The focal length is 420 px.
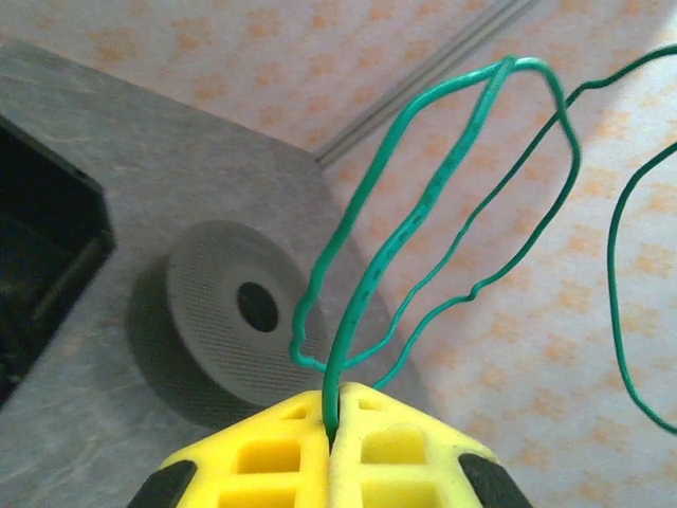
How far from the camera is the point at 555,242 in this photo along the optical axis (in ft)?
2.308

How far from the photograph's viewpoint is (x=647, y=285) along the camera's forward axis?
25.07 inches

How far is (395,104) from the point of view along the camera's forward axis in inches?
32.58

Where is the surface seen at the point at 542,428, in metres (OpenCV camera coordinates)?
(0.361, 0.299, 0.713)

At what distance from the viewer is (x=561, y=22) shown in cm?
69.6

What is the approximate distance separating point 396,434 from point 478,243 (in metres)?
0.747

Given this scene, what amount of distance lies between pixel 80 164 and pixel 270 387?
291 millimetres

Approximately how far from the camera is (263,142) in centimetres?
74.4

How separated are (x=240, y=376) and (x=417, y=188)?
23.23 inches

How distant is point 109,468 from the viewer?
300mm

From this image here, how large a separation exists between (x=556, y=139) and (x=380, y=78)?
1.087 feet

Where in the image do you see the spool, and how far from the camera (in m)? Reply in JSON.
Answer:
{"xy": [223, 307], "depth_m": 0.374}

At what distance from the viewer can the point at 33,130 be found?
0.393 meters

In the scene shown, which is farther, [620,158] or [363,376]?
[620,158]

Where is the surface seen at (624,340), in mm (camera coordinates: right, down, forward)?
(461, 135, 653)

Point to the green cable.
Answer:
(422, 207)

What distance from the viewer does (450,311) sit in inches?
31.35

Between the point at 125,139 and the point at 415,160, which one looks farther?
the point at 415,160
